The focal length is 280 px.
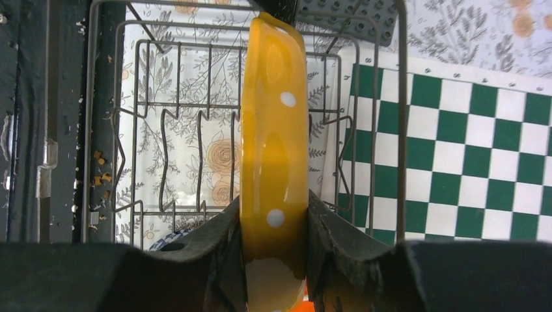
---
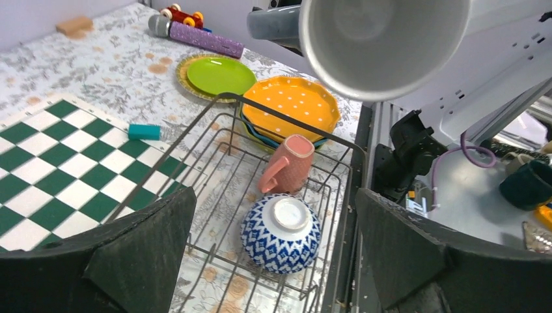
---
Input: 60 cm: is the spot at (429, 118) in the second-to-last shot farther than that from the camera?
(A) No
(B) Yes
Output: (A)
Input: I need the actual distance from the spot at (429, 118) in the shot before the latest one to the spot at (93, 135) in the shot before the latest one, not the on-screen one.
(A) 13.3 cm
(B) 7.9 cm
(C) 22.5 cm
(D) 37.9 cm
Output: (D)
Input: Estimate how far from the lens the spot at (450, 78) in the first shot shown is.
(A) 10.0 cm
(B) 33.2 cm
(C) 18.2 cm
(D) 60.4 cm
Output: (B)
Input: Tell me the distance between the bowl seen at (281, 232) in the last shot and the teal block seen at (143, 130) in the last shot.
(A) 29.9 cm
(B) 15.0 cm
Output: (A)
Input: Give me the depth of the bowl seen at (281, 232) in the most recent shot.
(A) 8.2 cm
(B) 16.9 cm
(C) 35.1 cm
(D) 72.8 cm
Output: (C)
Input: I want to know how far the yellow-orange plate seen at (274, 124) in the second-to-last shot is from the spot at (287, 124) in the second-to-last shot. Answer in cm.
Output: 0.6 cm
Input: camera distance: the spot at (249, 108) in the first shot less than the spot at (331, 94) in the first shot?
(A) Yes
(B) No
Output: (A)
